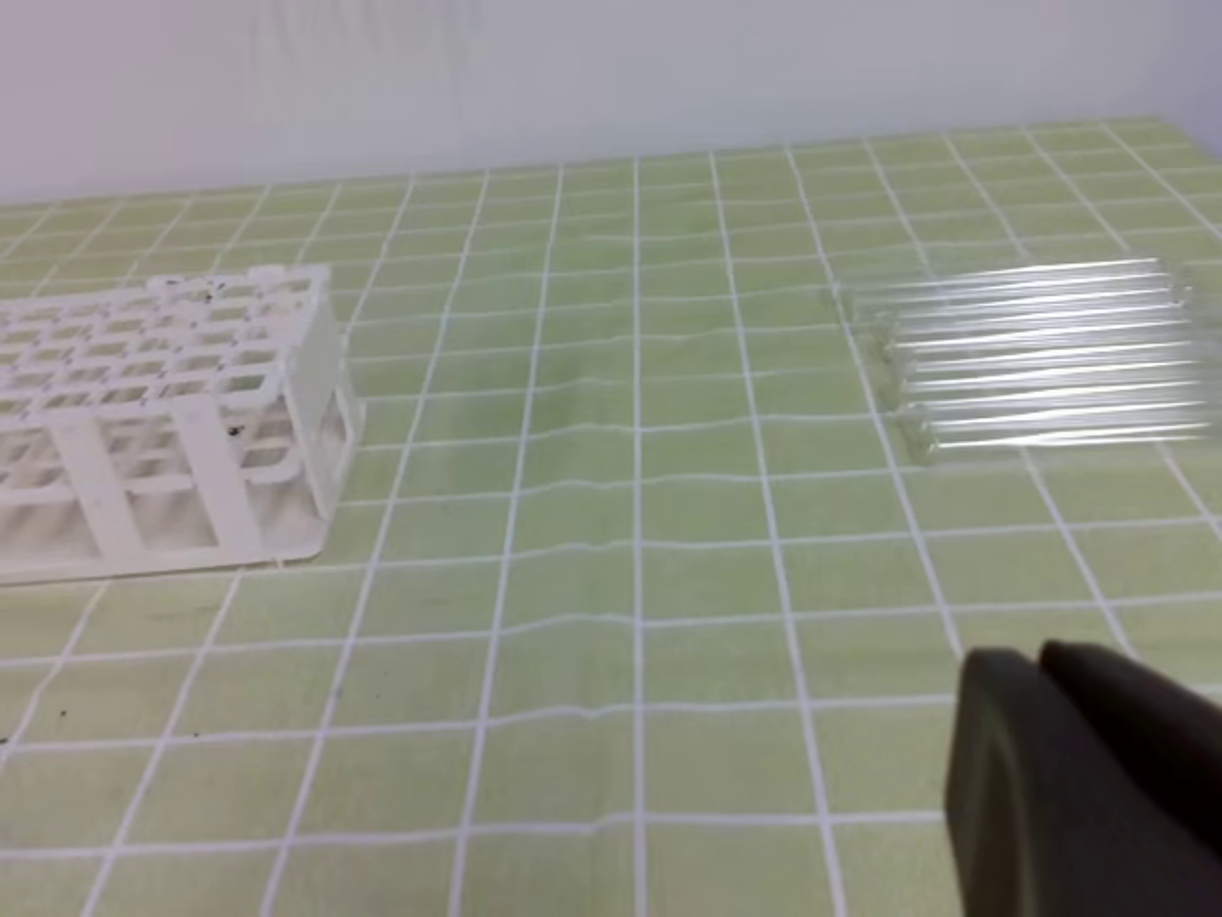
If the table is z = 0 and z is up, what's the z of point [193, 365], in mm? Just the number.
64
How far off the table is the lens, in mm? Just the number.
241
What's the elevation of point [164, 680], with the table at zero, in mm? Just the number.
0
